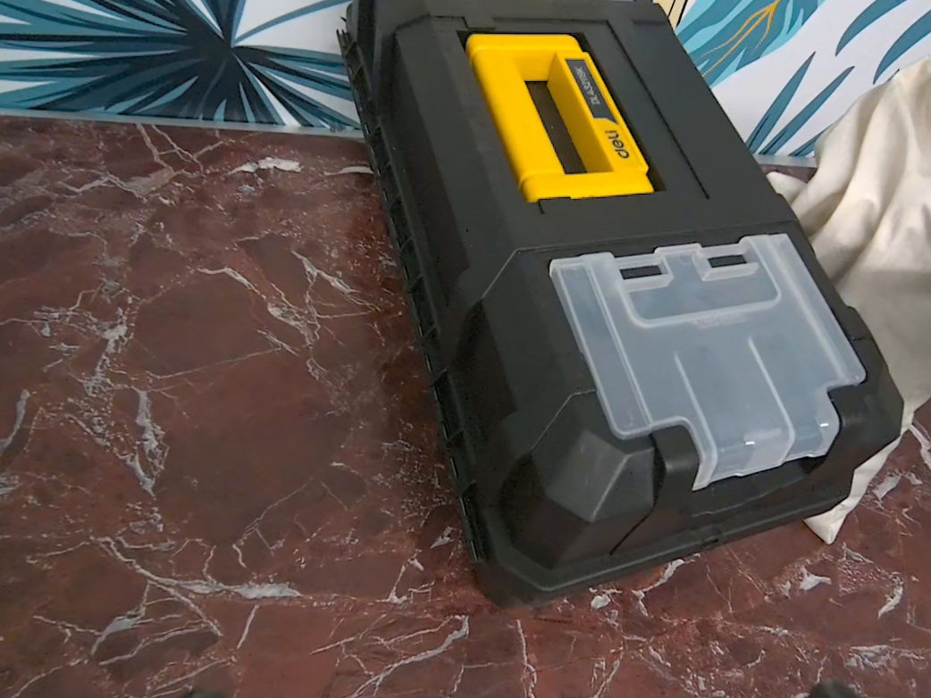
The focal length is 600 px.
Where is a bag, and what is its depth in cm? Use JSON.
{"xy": [904, 208], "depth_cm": 29.8}
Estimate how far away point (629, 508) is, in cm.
23.0
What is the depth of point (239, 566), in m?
0.346
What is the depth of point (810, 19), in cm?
56.8
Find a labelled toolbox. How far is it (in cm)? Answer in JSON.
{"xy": [666, 394], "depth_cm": 24.1}
